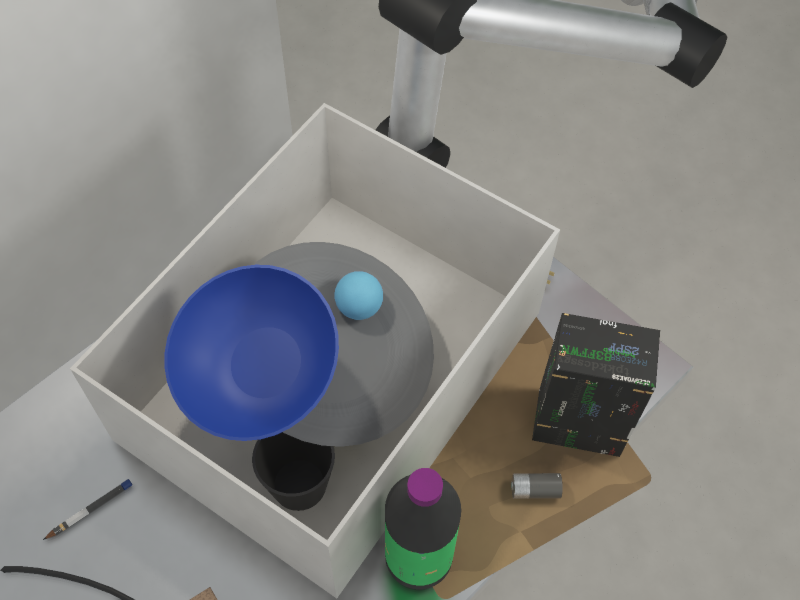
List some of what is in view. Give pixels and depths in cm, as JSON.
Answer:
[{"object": "pencil", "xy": [89, 508], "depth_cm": 104.2}, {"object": "box", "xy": [596, 384], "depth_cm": 95.7}]

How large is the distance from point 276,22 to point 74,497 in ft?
2.29

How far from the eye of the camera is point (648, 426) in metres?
1.95

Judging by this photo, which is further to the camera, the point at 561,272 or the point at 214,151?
the point at 214,151

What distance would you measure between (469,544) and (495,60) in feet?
5.37

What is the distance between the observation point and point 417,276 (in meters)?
1.20

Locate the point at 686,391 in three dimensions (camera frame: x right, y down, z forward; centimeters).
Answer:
(56.4, 18.0, 198.6)

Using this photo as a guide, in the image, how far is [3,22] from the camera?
3.471 feet

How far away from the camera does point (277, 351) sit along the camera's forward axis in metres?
0.99

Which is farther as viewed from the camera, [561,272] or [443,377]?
[561,272]

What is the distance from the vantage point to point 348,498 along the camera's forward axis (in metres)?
1.06

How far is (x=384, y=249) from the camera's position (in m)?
1.22

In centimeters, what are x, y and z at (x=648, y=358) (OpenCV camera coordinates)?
(23.5, 5.5, 95.4)

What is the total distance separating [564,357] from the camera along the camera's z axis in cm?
95.4

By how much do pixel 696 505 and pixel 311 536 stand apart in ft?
3.91

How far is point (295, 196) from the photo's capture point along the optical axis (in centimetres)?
116.4

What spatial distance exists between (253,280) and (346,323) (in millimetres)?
132

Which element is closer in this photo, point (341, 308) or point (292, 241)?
point (341, 308)
